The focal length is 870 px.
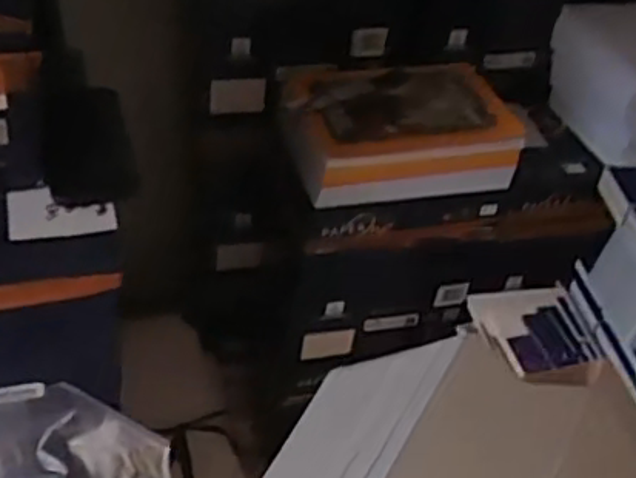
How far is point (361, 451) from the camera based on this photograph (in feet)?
1.185

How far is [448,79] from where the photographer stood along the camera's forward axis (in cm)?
130.3

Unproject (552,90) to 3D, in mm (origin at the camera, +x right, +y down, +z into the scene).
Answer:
(390, -248, 1443)

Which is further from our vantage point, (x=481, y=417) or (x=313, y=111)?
(x=313, y=111)

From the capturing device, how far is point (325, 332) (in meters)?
1.383

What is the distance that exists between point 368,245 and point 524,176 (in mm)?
251

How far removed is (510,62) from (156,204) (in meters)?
0.612

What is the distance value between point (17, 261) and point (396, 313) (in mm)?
732

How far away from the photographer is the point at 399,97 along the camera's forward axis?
1.260 m

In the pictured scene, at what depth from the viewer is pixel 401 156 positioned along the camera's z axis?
1177 mm

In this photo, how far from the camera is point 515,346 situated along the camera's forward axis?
3.863 feet

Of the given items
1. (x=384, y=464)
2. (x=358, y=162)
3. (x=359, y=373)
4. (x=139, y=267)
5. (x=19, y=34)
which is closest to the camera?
(x=384, y=464)

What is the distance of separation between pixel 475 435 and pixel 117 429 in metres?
0.583

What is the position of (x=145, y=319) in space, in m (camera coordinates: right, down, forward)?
(-0.316, 0.148, 1.591)

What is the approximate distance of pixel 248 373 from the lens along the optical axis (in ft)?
5.425

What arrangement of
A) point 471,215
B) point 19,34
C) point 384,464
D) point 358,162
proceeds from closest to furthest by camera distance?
point 384,464 < point 19,34 < point 358,162 < point 471,215

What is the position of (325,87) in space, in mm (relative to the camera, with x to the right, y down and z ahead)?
(11, -222, 1272)

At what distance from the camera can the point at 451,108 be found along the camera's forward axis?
1.283 metres

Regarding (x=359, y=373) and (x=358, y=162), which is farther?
(x=358, y=162)

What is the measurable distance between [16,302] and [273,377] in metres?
0.890

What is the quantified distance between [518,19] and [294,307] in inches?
25.05

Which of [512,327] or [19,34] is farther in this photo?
[512,327]

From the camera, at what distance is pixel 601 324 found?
111.2 cm
